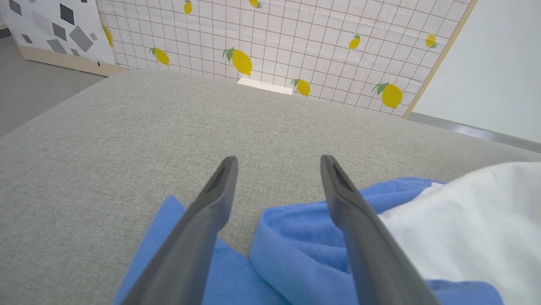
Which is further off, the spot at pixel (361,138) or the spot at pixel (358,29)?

The spot at pixel (358,29)

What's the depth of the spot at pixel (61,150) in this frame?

21.0 centimeters

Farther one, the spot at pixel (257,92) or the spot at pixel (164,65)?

The spot at pixel (164,65)

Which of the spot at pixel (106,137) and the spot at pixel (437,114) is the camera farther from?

The spot at pixel (437,114)

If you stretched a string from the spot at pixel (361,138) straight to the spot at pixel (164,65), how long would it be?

89.6 centimeters

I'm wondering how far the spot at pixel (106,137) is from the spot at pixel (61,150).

4.1 centimeters

